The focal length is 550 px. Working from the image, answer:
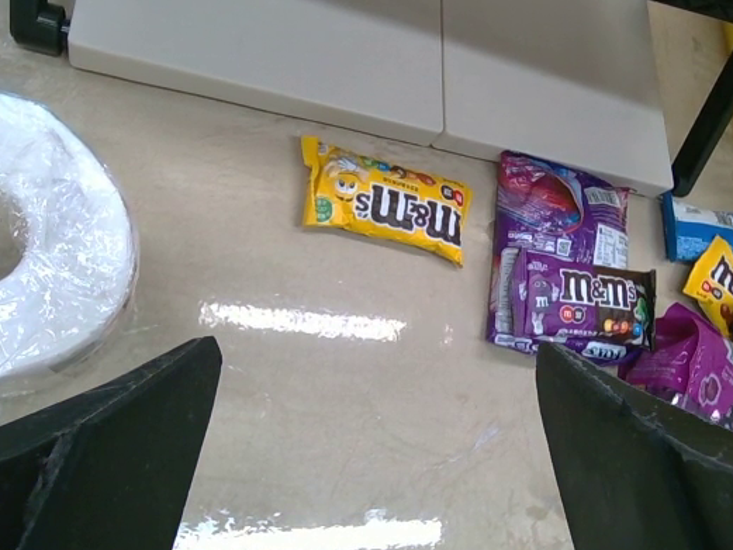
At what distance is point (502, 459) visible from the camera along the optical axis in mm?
373

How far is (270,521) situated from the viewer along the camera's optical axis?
1.023 feet

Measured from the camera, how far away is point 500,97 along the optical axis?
40.1 centimetres

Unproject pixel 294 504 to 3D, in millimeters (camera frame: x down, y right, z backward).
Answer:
(130, -40, -318)

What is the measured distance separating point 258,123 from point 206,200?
62 mm

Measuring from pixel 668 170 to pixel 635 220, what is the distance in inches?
2.00

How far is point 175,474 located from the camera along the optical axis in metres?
0.124

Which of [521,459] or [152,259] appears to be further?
[521,459]

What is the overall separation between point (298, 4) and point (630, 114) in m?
0.293

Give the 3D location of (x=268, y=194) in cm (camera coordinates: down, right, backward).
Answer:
(-5.0, -6.1, -34.6)

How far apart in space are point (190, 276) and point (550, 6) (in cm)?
36.3

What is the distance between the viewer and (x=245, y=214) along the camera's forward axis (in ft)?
1.113

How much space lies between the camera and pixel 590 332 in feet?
1.250

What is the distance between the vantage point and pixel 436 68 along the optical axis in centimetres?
38.4

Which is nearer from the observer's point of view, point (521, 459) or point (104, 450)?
point (104, 450)

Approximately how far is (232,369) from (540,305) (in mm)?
205

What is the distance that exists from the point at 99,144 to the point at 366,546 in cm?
27.9

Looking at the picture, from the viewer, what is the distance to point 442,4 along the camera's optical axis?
0.398m

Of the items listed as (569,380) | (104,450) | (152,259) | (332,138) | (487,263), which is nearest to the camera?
(104,450)

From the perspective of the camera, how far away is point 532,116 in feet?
1.346

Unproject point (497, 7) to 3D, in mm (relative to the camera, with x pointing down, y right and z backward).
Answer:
(-211, 103, -419)

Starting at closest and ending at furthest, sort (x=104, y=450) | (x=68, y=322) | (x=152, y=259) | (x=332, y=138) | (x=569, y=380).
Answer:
(x=104, y=450) → (x=569, y=380) → (x=68, y=322) → (x=152, y=259) → (x=332, y=138)

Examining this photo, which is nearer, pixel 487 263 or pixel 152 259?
pixel 152 259
